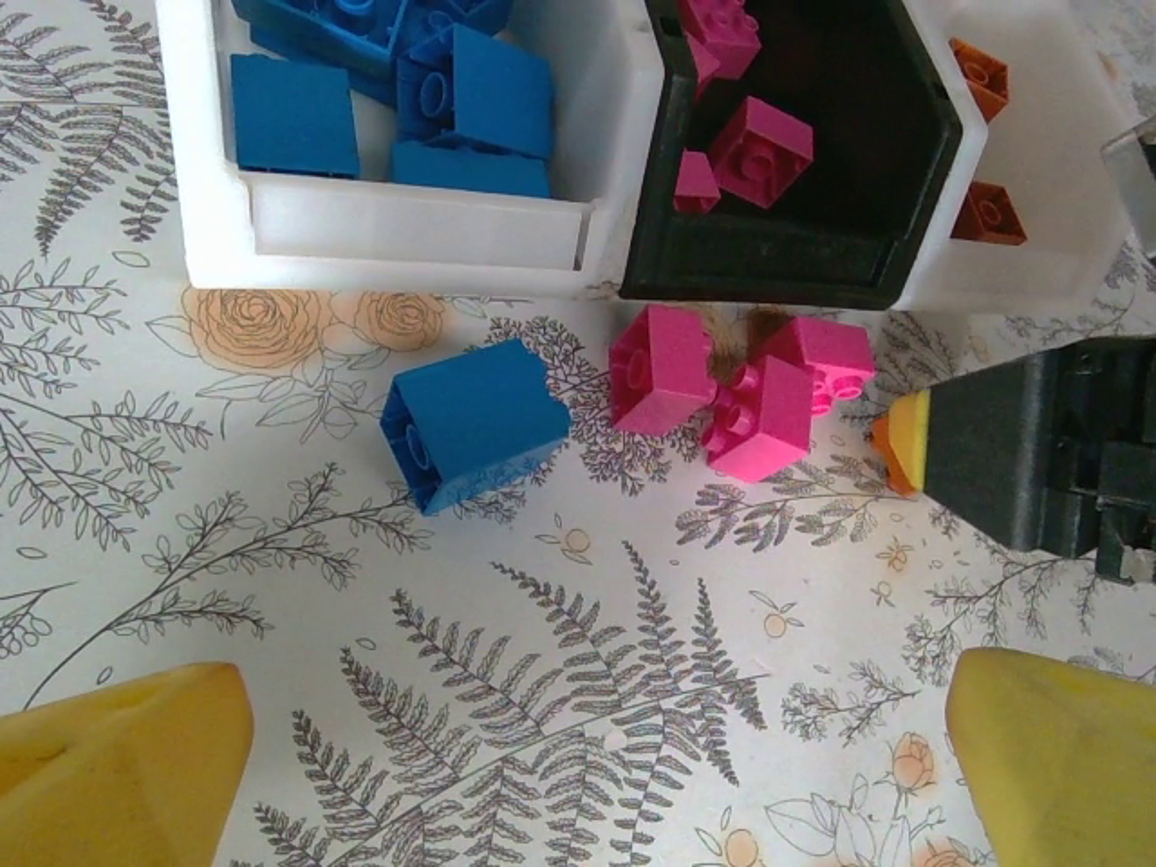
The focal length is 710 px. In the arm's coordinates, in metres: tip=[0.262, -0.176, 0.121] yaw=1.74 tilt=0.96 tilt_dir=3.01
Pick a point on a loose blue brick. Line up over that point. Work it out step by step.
Loose blue brick: at (475, 423)
Where the gripper would land: (436, 732)
Error right in the image ≈ -0.003 m
Error up in the image ≈ 0.073 m
Image right, in the arm's axes = (cos(yaw), sin(yaw)) = (cos(1.74), sin(1.74)) = (-0.168, 0.986)
Image up, in the arm's axes = (-sin(yaw), cos(yaw)) = (-0.986, -0.168)
Move = error right × image right + error up × image up = -0.003 × (-0.168, 0.986) + 0.073 × (-0.986, -0.168) = (-0.071, -0.015) m
Goal = tip + move = (0.262, -0.176) + (-0.071, -0.015) = (0.191, -0.191) m
Length of the move = √((-0.071)² + (-0.015)²) = 0.073 m
Lined up before moving (within 0.02 m)? 0.073 ≥ 0.02, so no
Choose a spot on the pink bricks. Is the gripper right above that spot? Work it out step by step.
Pink bricks: at (770, 419)
Where the gripper would land: (436, 732)
Error right in the image ≈ 0.092 m
Error up in the image ≈ 0.091 m
Image right, in the arm's axes = (cos(yaw), sin(yaw)) = (cos(1.74), sin(1.74)) = (-0.168, 0.986)
Image up, in the arm's axes = (-sin(yaw), cos(yaw)) = (-0.986, -0.168)
Move = error right × image right + error up × image up = 0.092 × (-0.168, 0.986) + 0.091 × (-0.986, -0.168) = (-0.105, 0.075) m
Goal = tip + move = (0.262, -0.176) + (-0.105, 0.075) = (0.157, -0.101) m
Length of the move = √((-0.105)² + 0.075²) = 0.129 m
Lined up (within 0.02 m)? 0.129 ≥ 0.02, so no
